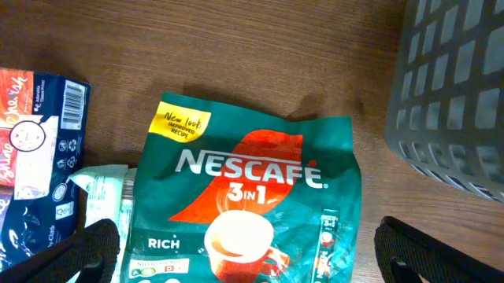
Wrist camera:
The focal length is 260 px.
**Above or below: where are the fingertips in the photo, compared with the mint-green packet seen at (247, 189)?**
The fingertips appear below the mint-green packet seen at (247, 189) in the photo.

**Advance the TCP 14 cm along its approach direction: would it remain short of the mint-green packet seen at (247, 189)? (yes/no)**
no

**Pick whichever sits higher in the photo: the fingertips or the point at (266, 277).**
The fingertips are higher in the photo.

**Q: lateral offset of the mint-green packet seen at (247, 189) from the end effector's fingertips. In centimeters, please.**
Probably 0.4 cm to the left.

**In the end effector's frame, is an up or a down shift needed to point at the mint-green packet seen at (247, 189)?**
Move the gripper down.

